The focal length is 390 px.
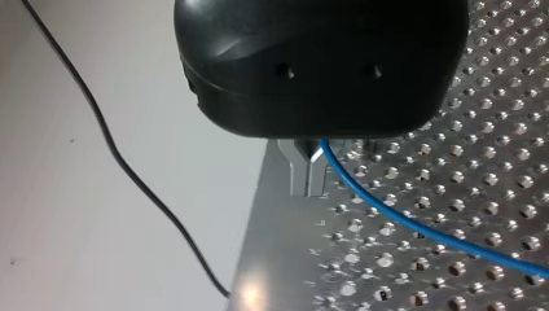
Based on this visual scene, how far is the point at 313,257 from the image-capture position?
0.820ft

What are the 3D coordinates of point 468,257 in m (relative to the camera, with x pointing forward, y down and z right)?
(0.232, 0.053, 0.111)

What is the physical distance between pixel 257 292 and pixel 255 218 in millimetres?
50

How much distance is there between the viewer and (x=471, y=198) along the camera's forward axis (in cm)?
24.8

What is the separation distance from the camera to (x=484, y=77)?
289 millimetres

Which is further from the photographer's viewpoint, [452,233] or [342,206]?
[342,206]

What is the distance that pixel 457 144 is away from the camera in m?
0.268

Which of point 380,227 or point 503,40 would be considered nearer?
point 380,227

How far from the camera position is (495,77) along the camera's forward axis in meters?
0.287

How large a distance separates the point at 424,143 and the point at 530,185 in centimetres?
6.8

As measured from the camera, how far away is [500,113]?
0.272 m

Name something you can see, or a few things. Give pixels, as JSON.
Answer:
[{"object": "thin black cord", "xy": [130, 175]}]

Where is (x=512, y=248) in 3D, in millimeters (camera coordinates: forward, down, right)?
(230, 47, 136)

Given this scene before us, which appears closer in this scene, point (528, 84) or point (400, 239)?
point (400, 239)

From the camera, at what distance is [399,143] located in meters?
0.277

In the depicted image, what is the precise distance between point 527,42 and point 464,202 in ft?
0.475

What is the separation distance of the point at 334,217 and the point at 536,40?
8.08 inches

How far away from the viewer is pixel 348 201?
0.864 ft
